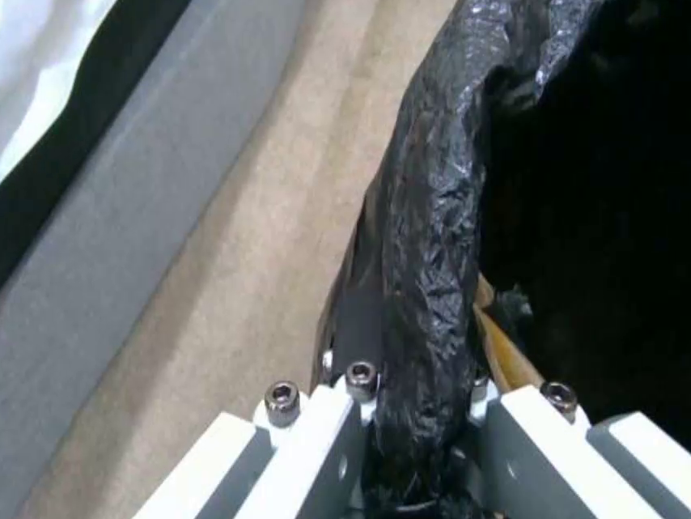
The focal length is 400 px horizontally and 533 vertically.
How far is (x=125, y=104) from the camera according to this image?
1.478 feet

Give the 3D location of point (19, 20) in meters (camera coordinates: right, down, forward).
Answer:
(-0.216, -0.119, 0.274)

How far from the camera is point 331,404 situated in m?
0.090

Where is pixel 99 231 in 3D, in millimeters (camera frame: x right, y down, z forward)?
(-272, -23, 449)

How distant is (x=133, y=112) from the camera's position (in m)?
0.453

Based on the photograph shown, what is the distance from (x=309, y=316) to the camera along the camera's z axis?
20.84 inches

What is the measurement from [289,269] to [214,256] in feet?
0.379

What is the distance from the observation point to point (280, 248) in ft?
1.913

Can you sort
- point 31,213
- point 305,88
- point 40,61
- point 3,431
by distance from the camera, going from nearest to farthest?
point 40,61
point 31,213
point 3,431
point 305,88

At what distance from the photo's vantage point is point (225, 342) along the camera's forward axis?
1.733 feet

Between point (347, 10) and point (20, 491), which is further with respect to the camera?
point (347, 10)

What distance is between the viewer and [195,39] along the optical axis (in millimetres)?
516

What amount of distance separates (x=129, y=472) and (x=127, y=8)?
1.258 feet

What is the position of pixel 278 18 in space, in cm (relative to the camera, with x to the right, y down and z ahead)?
(-11.4, -31.1, 69.5)

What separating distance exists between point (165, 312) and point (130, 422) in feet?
0.380

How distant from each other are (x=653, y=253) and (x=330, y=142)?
1.714 feet

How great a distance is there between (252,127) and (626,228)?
59.3cm

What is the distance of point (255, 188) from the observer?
637 mm

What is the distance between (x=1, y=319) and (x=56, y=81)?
182mm

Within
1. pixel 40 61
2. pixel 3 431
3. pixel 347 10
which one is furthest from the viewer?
pixel 347 10

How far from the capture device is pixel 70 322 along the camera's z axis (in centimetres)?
44.7

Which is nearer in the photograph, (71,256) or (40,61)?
(40,61)
